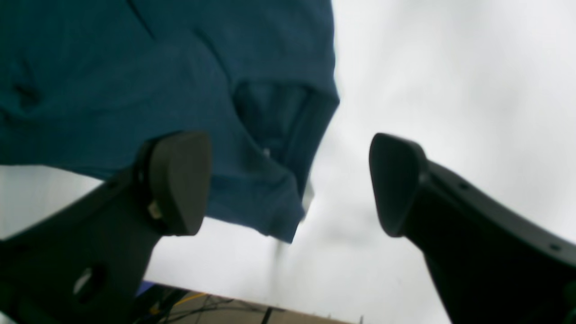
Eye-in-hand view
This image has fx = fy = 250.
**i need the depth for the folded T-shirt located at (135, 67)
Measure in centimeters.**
22.8

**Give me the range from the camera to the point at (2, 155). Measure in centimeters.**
25.9

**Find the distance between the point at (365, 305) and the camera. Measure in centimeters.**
20.5

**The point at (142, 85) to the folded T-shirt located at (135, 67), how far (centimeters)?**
1.8

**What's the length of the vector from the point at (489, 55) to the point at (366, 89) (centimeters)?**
9.0

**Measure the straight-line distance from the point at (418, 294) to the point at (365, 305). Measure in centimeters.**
4.4

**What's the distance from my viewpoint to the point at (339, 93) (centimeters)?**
20.2

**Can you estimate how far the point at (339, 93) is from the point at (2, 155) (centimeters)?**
35.7

